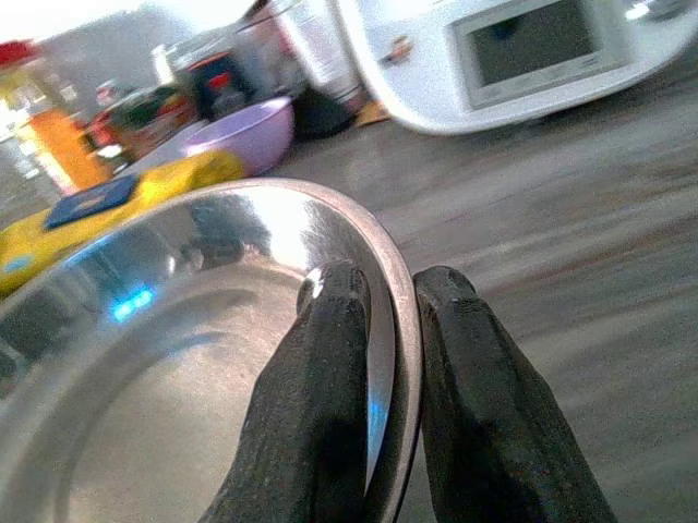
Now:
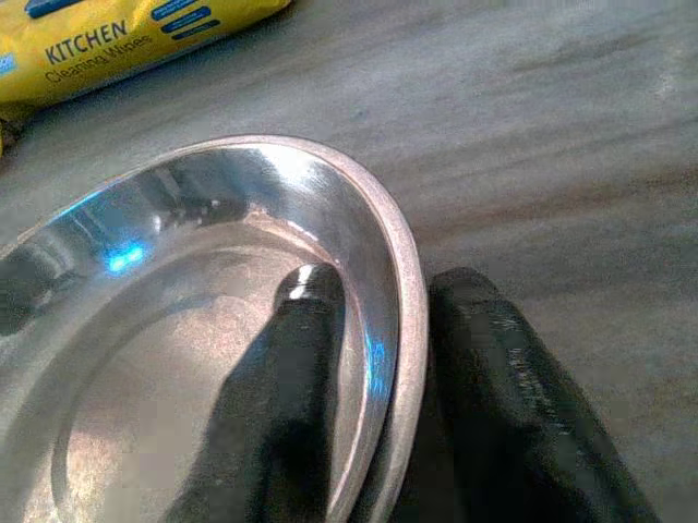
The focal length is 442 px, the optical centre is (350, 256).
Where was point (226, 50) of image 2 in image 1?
hidden
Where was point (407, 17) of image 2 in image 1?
hidden
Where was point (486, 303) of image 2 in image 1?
on the gripper
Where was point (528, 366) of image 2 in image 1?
on the gripper
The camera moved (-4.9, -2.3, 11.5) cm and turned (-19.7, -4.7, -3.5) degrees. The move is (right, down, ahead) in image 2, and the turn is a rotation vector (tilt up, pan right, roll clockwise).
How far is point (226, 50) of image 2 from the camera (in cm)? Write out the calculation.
In image 1: hidden, so can't triangulate
Depth by eye ~ 26.3 cm
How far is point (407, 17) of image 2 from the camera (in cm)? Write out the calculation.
In image 1: hidden, so can't triangulate
Depth by eye ~ 20.2 cm
